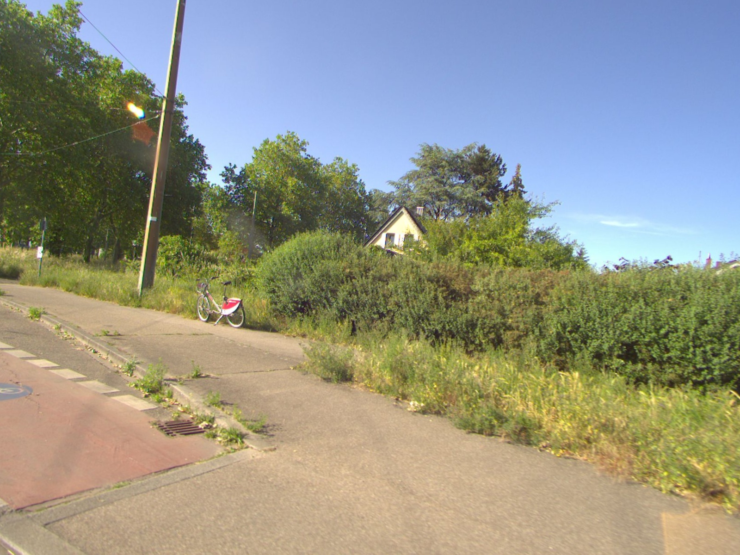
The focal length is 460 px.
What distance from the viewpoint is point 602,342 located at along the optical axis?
7803mm

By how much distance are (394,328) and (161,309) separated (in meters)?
6.76

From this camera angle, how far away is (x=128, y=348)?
23.7 feet

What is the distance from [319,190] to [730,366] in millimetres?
51415

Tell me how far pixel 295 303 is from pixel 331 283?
4.00ft

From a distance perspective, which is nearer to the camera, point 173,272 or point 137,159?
point 173,272

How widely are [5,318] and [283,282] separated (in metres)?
5.92

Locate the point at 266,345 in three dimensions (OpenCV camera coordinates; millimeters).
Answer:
(-2037, 1282, 8868)

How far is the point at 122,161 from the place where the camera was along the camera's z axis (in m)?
33.6

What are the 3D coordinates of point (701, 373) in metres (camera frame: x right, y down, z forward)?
(5.47, 1.53, 7.78)

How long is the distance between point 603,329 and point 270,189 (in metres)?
48.9

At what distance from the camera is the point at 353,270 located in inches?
419

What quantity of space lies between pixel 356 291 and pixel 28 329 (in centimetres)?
658

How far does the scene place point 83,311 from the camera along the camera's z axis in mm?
10799

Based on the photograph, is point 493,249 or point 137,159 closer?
point 493,249

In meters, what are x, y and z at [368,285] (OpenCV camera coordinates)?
(-0.04, 0.17, 10.27)

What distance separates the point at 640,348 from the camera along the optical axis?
25.0 ft

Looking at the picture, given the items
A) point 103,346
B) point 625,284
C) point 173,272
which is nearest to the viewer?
point 103,346

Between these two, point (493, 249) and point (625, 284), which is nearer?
point (625, 284)

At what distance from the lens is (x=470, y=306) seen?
30.5 ft

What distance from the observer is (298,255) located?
11378 millimetres

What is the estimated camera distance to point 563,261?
1428cm

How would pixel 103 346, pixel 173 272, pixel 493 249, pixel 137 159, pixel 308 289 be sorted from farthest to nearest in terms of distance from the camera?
pixel 137 159 → pixel 173 272 → pixel 493 249 → pixel 308 289 → pixel 103 346
